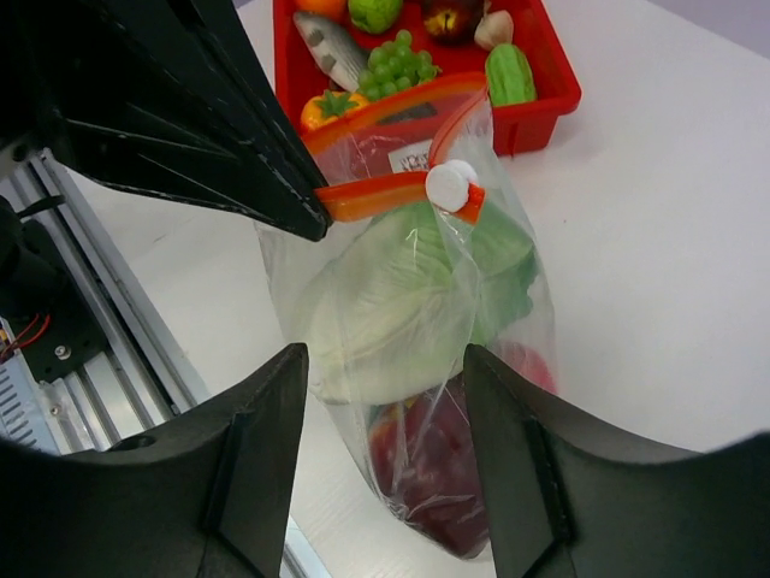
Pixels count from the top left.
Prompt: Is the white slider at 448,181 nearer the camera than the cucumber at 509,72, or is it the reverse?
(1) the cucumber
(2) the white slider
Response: (2)

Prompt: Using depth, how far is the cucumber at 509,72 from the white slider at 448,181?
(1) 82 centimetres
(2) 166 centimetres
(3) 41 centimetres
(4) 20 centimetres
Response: (3)

